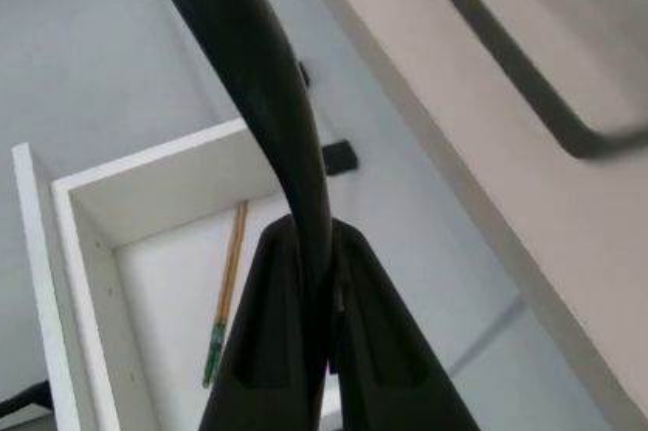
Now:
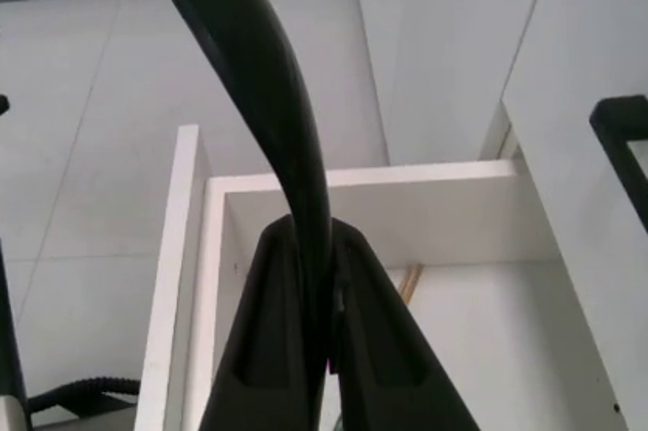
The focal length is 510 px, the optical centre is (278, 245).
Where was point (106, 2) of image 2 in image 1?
out of view
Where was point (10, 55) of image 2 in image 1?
out of view
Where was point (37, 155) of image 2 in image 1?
out of view
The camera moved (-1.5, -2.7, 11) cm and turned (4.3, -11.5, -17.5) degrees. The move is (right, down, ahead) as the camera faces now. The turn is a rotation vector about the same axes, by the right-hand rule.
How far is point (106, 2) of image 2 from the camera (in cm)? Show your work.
Same point in image 1: out of view, so can't triangulate
Depth by eye ≈ 169.2 cm
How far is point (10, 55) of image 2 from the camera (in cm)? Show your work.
Same point in image 1: out of view, so can't triangulate
Depth by eye ≈ 163.1 cm
